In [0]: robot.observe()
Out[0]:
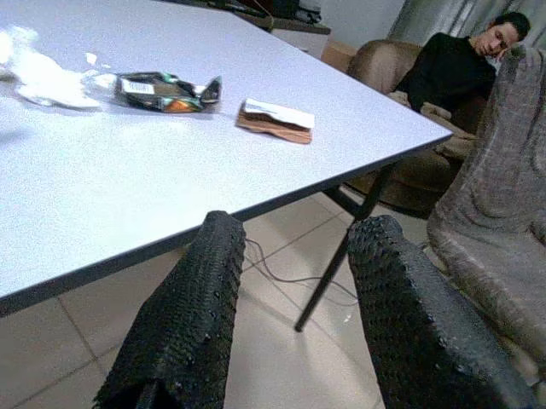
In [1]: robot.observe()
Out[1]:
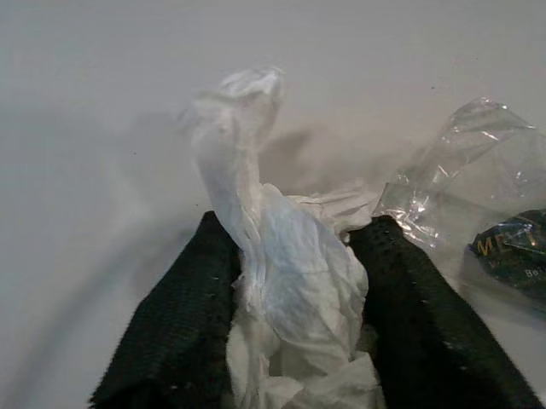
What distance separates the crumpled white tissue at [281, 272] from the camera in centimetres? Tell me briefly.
Close to 7.0 cm.
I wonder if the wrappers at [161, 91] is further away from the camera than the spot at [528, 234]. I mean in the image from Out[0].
nope
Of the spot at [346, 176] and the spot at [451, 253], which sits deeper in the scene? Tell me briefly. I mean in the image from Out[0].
Looks like the spot at [451, 253].
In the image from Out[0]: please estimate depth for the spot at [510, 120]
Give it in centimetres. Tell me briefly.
Roughly 81.9 cm from the viewpoint.
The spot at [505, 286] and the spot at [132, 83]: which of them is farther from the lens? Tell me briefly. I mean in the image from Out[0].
The spot at [505, 286] is deeper.
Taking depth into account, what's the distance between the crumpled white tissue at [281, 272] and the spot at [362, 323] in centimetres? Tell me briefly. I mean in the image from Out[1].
approx 2.0 cm
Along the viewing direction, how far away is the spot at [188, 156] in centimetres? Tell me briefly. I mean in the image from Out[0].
That's 31.6 cm.
